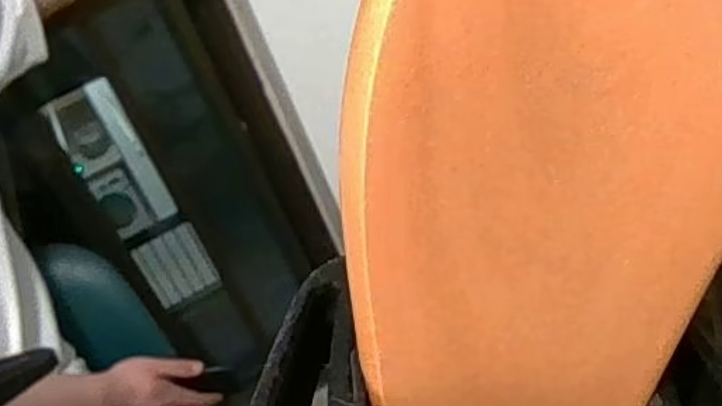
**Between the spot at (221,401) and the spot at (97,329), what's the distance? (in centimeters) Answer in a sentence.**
The spot at (221,401) and the spot at (97,329) are 19.3 centimeters apart.

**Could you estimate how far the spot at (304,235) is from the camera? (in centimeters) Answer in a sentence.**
The distance from the camera to the spot at (304,235) is 153.0 centimeters.

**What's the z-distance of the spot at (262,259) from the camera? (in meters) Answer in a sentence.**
The z-distance from the camera to the spot at (262,259) is 1.522 meters.

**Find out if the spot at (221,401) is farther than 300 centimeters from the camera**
no

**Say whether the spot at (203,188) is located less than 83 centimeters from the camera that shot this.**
no

